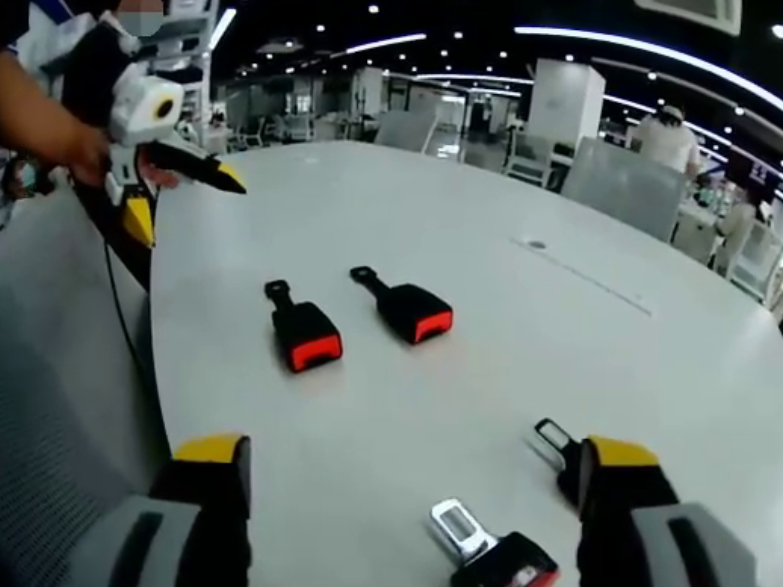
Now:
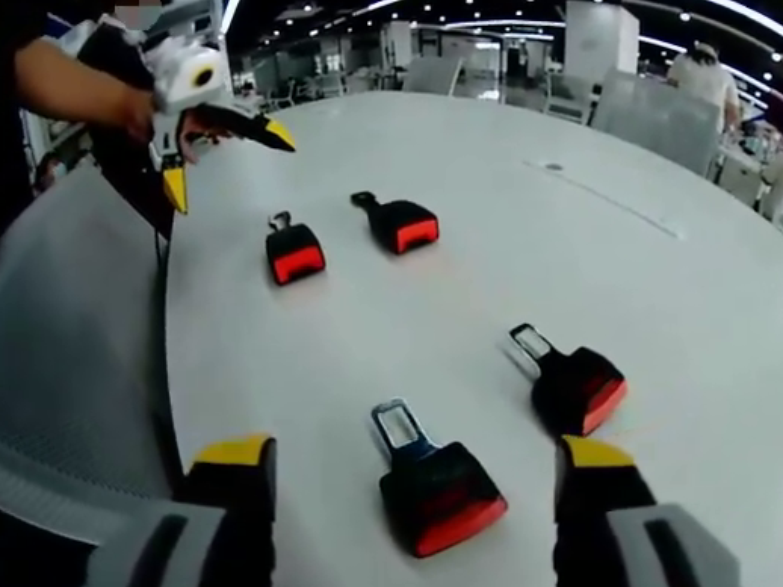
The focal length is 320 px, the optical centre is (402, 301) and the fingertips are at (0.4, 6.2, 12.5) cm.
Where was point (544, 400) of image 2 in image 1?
[574, 486]
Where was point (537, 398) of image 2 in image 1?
[562, 485]
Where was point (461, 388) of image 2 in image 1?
[499, 481]
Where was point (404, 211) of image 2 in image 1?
[416, 298]
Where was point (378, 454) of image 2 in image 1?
[440, 551]
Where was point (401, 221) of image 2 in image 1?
[419, 313]
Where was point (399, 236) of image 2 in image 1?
[418, 328]
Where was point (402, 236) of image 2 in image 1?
[421, 328]
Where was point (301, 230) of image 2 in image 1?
[312, 311]
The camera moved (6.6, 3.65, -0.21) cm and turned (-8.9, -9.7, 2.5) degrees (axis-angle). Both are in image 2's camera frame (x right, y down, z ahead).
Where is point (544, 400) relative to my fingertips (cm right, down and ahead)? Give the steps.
Match in image 1: (574, 486)
Lens distortion: too large to triangulate
Depth ~ 16.7 cm
Right of the camera ~ 8.3 cm
Down from the camera ~ 5.8 cm
Offset = (right, down, depth) - fingertips = (8.3, 5.8, 16.7) - (0.4, 6.2, 12.5) = (7.9, -0.4, 4.2) cm
Between the fingers? no
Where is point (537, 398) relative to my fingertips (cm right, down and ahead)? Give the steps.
Match in image 1: (562, 485)
Lens distortion: too large to triangulate
Depth ~ 17.4 cm
Right of the camera ~ 8.1 cm
Down from the camera ~ 5.9 cm
Offset = (right, down, depth) - fingertips = (8.1, 5.9, 17.4) - (0.4, 6.2, 12.5) = (7.7, -0.3, 4.9) cm
Between the fingers? no
